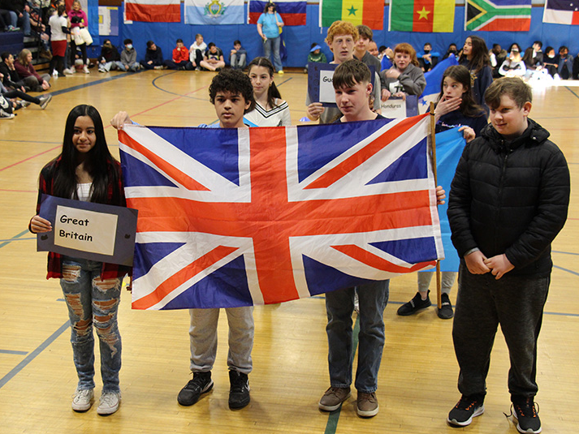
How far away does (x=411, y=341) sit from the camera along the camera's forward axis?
12.7 ft

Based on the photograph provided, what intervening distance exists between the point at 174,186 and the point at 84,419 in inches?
48.2

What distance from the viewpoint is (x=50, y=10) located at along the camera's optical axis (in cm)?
1744

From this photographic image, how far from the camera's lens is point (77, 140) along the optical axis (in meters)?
2.87

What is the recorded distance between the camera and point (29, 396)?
126 inches

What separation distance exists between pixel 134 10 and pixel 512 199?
19559mm

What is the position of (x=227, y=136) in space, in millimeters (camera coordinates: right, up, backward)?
(-304, 396, -3050)

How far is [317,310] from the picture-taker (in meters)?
4.34

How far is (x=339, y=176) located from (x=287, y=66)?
17892 mm

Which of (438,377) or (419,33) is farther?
(419,33)

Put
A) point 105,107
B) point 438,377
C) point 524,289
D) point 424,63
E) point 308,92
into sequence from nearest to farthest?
point 524,289, point 438,377, point 308,92, point 105,107, point 424,63

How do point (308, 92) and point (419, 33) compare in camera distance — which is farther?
point (419, 33)

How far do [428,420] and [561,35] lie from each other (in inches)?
732

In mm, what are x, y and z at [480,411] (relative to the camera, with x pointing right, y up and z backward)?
(952, -972, -3103)

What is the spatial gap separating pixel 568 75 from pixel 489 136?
1761 centimetres

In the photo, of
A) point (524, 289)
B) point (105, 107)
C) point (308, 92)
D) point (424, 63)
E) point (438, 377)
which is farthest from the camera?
point (424, 63)

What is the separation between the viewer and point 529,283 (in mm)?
2792

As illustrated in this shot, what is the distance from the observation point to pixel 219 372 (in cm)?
349

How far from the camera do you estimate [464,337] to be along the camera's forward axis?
302cm

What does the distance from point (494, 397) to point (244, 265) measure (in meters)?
1.51

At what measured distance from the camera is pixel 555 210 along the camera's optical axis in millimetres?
2640

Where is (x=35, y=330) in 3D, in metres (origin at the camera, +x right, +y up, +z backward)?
(-1.60, -0.72, -3.91)

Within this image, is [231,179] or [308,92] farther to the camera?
[308,92]
